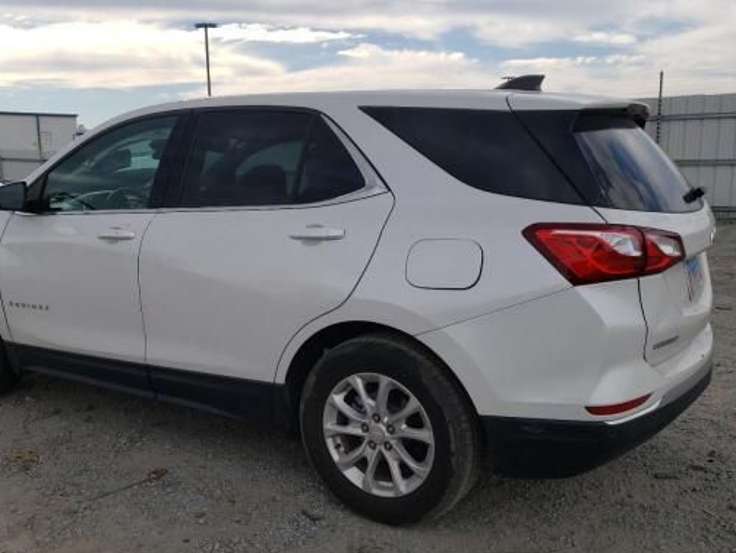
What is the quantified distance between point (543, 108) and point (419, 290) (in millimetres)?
828

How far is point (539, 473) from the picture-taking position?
296 cm

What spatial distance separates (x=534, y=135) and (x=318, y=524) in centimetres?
180

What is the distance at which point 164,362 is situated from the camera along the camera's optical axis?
375 cm

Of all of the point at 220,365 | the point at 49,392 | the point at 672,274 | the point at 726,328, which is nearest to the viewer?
the point at 672,274

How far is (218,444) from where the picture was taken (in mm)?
4161

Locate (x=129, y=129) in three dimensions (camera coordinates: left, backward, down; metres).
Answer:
(1.24, -4.09, -0.76)

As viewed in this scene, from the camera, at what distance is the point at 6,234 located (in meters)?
4.40

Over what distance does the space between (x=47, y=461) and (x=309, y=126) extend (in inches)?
83.8

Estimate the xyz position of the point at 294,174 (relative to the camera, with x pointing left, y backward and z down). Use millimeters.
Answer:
(319, -3450, -441)

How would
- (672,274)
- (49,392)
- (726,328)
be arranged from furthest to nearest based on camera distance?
(726,328) > (49,392) > (672,274)

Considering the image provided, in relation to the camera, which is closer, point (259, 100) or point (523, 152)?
point (523, 152)

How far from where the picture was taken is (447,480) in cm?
305

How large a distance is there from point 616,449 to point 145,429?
261 cm

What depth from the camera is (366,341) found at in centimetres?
315

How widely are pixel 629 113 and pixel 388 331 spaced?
1.35 meters

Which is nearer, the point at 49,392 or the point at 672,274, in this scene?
the point at 672,274

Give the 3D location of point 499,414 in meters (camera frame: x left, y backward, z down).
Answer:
(-0.48, -2.92, 0.51)

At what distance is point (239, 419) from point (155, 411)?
3.97ft

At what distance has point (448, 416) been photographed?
2.98 metres

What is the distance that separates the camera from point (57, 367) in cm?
427

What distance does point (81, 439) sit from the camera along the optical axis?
165 inches

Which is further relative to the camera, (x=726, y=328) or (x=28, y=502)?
(x=726, y=328)
